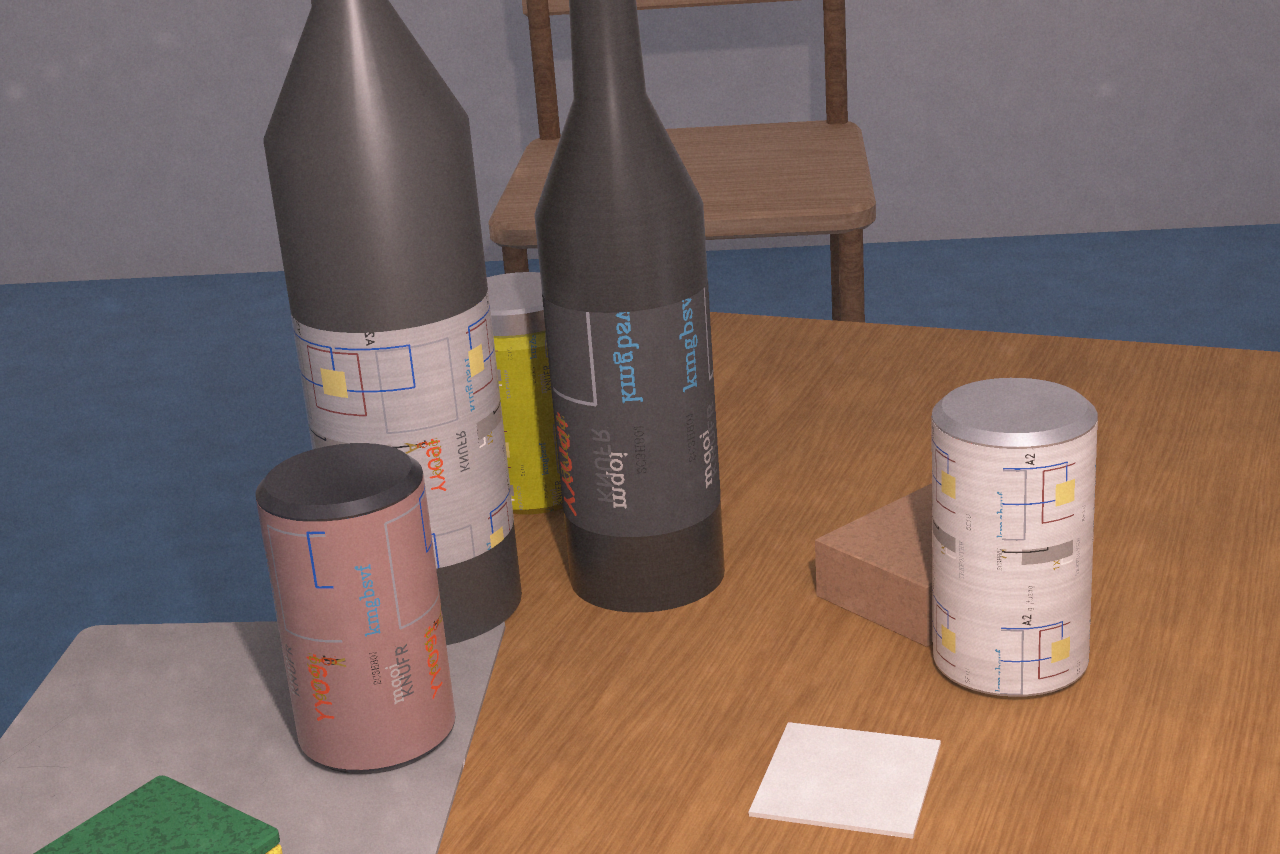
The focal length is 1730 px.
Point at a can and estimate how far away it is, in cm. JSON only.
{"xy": [357, 606], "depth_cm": 67.1}
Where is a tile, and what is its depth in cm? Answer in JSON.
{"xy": [847, 780], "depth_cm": 67.8}
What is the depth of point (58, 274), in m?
3.428
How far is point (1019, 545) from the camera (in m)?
0.693
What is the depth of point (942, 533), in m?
0.715
